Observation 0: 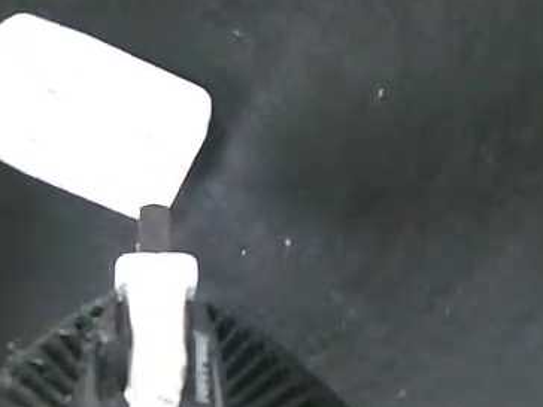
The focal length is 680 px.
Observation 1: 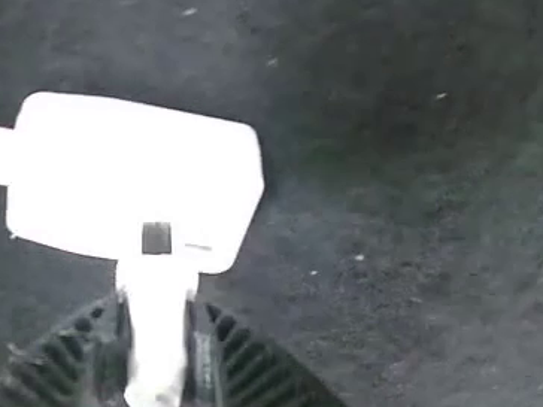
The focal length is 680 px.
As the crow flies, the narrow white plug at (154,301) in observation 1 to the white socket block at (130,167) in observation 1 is 2.7 cm.
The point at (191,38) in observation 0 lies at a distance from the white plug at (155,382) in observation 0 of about 7.5 cm.
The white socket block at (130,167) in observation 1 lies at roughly 13.1 cm from the camera.
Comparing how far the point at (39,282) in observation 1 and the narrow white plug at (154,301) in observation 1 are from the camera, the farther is the point at (39,282) in observation 1.
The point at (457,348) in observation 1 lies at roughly 19.9 cm from the camera.
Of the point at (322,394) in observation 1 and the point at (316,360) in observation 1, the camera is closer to the point at (322,394) in observation 1.
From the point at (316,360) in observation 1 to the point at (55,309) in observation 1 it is 7.6 cm.
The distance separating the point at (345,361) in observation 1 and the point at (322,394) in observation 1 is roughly 9.8 cm.
